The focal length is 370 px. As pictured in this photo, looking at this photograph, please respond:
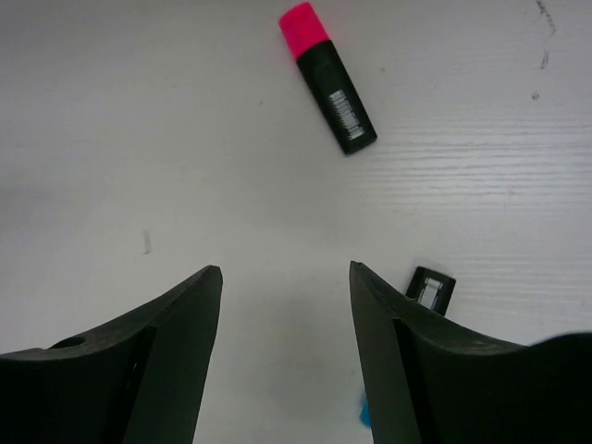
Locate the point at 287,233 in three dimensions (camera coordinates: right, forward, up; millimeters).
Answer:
(-7, 256, -6)

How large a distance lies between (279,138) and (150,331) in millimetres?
199

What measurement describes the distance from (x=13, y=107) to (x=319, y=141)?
0.29m

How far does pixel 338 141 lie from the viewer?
0.25 meters

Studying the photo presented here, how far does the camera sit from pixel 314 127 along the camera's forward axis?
0.25 metres

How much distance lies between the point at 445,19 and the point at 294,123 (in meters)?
0.12

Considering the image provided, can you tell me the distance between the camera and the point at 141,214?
0.29 meters

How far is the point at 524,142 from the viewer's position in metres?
0.22

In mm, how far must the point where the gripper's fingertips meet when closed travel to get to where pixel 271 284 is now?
113

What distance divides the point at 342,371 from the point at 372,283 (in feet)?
0.50

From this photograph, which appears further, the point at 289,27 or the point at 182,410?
the point at 289,27

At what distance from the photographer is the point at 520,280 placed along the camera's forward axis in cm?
21.6

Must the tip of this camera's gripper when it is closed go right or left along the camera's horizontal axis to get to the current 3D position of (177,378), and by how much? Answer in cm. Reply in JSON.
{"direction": "left", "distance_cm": 2.6}

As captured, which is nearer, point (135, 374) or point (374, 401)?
point (135, 374)

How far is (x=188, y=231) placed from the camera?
27.8cm

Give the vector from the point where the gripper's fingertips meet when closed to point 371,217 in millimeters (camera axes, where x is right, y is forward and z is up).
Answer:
(54, 92, 24)

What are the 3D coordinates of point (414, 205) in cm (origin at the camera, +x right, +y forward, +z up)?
(7.5, 23.3, 1.2)

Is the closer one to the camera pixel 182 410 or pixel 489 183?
pixel 182 410

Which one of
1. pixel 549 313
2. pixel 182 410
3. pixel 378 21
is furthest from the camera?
pixel 378 21

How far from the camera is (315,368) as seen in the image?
24.9 centimetres

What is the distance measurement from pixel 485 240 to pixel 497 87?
3.69 inches

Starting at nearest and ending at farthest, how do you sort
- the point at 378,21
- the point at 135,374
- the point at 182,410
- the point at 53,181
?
the point at 135,374
the point at 182,410
the point at 378,21
the point at 53,181

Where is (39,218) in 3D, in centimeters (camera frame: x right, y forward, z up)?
(-22.9, 32.1, 0.5)

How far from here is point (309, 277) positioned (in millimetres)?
251

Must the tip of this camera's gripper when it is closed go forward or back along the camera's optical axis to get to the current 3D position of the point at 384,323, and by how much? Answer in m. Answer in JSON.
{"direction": "back", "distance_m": 0.059}

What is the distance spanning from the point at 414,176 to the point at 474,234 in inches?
2.00

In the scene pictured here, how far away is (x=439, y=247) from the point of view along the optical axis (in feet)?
0.75
